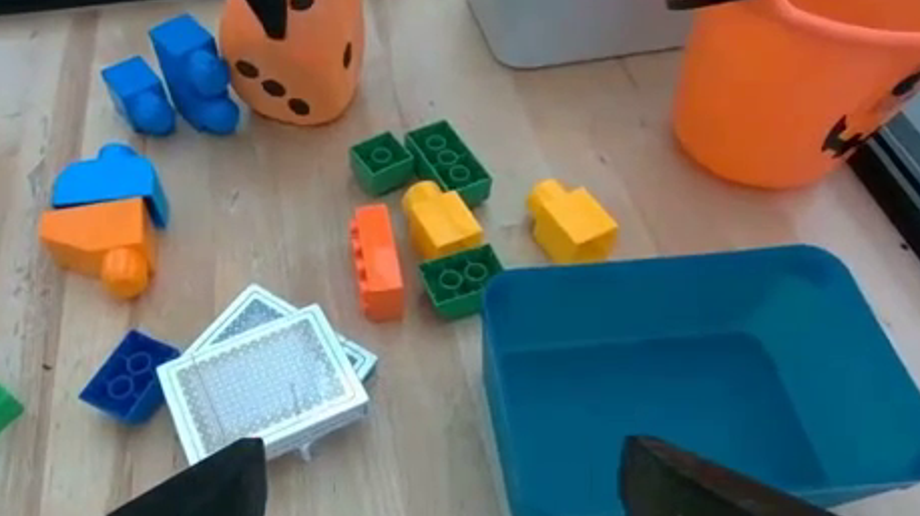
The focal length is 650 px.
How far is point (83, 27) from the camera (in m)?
0.55
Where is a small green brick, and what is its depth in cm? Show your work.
Location: (382, 159)
Edge pixels: (356, 177), (406, 152)
Size in the image = sqrt((406 - 356)^2 + (177 - 152)^2) = 56 px
True size ≈ 3.8 cm
Distance from the camera = focal length * true size / size in the image = 650 * 3.8 / 56 = 44.1 cm
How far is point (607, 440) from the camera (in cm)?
34.5
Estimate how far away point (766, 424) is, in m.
0.35
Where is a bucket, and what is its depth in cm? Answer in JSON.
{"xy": [810, 57], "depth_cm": 33.0}
